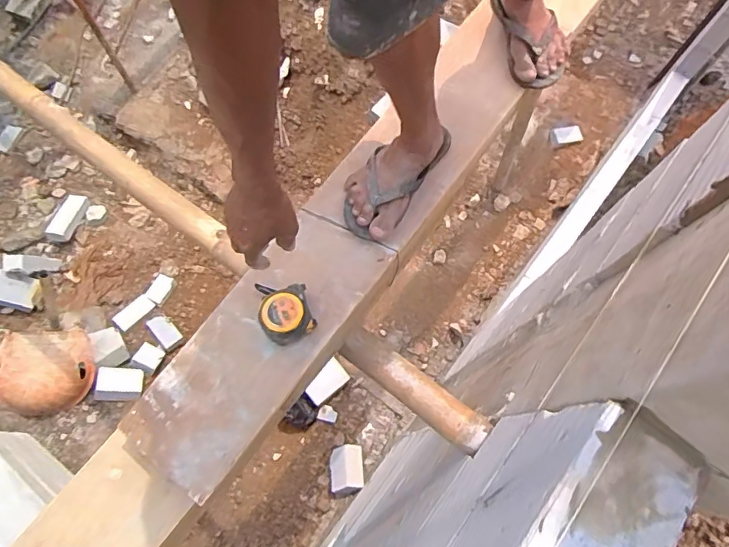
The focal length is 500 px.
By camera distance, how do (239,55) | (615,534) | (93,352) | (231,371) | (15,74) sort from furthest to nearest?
(93,352) > (15,74) > (231,371) > (615,534) > (239,55)

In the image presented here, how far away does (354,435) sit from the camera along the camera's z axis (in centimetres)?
229.2

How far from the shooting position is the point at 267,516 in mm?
2162

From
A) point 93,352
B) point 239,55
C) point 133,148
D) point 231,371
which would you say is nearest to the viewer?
point 239,55

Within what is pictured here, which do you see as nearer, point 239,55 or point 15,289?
point 239,55

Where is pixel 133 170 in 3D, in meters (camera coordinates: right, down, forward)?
(-0.453, -0.202, 0.987)

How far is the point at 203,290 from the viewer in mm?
2444

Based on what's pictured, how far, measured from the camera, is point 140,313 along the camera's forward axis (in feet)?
7.491

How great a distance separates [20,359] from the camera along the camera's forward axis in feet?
6.424

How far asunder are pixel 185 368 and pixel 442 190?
481 millimetres

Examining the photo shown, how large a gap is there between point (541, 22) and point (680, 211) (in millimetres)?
418

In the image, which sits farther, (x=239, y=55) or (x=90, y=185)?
(x=90, y=185)

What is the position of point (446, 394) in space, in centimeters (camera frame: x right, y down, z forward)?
(13.4, 19.8, 82.4)

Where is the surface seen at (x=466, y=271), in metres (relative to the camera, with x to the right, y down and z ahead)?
(0.519, -0.008, 2.562)

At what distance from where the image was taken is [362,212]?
2.546ft

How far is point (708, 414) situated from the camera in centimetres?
37.7

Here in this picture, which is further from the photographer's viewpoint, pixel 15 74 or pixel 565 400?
pixel 15 74

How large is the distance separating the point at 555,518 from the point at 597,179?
7.096 feet

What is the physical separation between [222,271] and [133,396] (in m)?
0.716

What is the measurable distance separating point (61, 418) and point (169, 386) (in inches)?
65.02

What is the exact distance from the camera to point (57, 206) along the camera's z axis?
241.6cm

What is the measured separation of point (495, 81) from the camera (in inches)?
34.72

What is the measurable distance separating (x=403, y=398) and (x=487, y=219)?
193.7 cm
